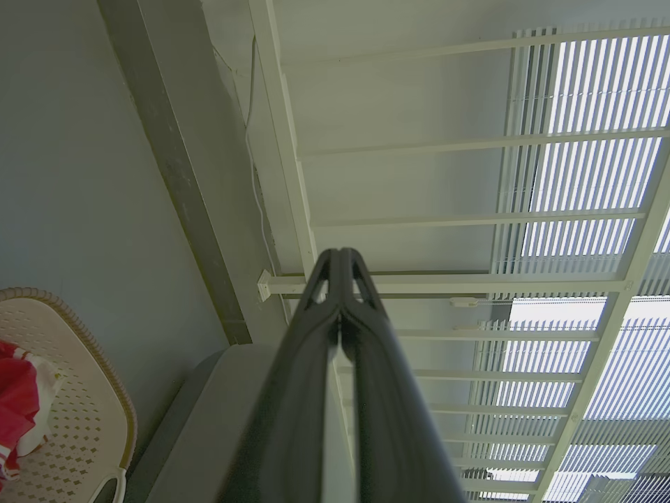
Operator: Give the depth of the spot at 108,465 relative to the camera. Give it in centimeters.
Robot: 41
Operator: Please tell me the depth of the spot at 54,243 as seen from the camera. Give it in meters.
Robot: 0.47
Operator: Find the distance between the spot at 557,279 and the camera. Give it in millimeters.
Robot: 914
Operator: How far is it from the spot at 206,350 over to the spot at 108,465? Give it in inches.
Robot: 18
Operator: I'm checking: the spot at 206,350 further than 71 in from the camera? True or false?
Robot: False
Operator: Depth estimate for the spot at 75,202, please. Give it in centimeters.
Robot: 51
